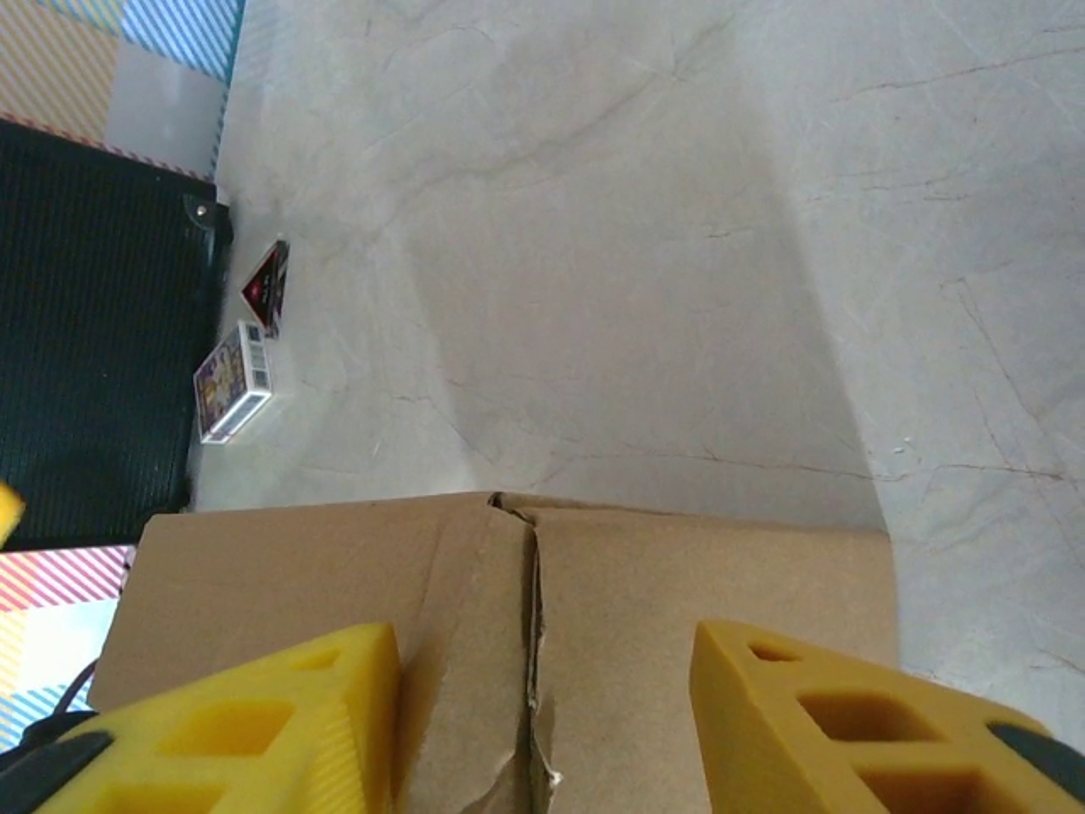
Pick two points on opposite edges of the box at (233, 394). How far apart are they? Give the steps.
Real size ≈ 7.4 cm
Opposite edges: (227, 332), (237, 432)
Size in pixels = sqrt((237 - 227)^2 + (432 - 332)^2) = 100 px
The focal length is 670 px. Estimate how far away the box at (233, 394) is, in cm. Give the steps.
Depth = focal length * real size / size in pixels = 670 * 7.4 / 100 = 49.6 cm
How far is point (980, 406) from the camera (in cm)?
18.1
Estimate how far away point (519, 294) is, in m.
0.308
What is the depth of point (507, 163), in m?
0.320
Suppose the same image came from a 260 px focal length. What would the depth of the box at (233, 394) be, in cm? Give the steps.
Depth = focal length * real size / size in pixels = 260 * 7.4 / 100 = 19.2 cm
